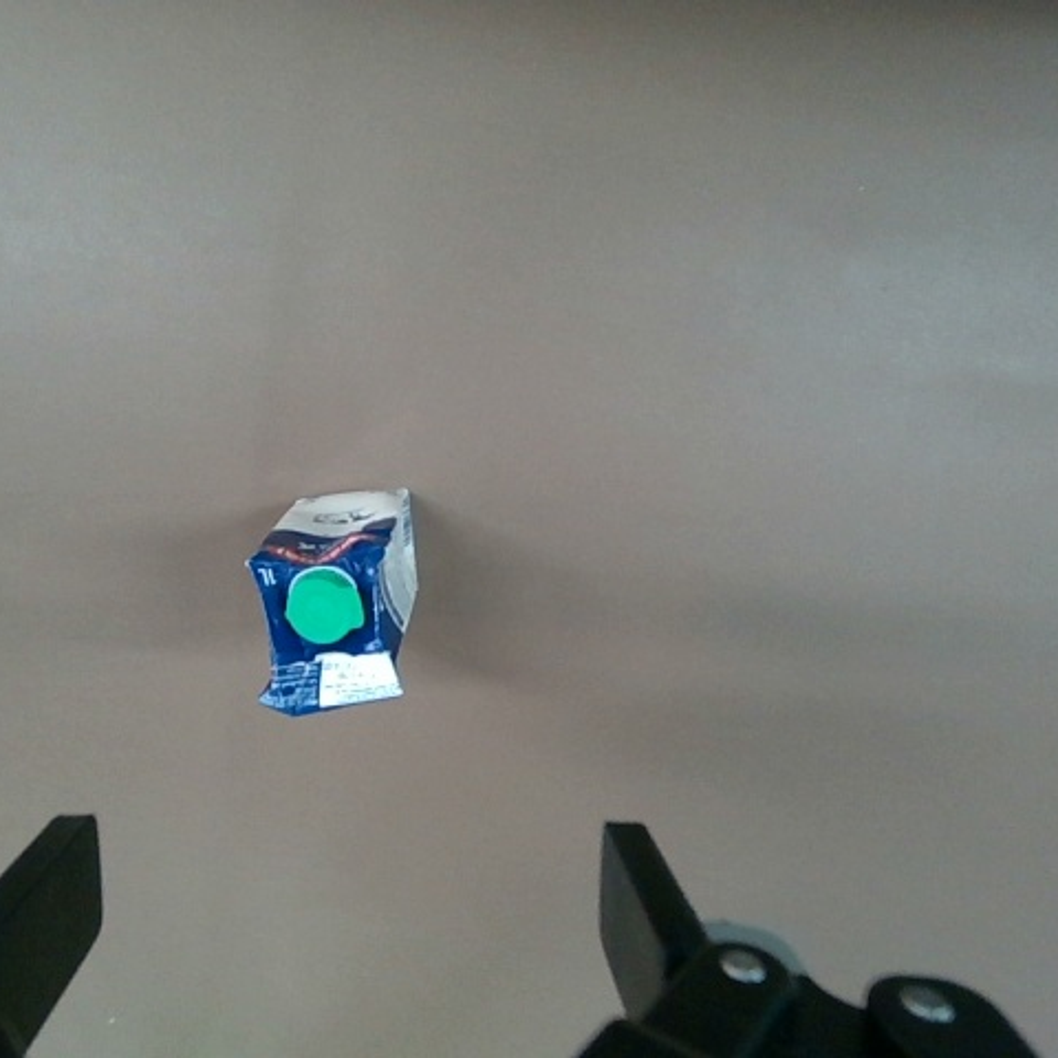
Query: Does the green cap surpass 5 centimetres in width? Write 1 for yes and 0 for no.
Result: 0
Query: How far from the camera would you say the green cap is (centimetres)? Reply in plain English.
Result: Seen from the camera, the green cap lies at a depth of 37.7 centimetres.
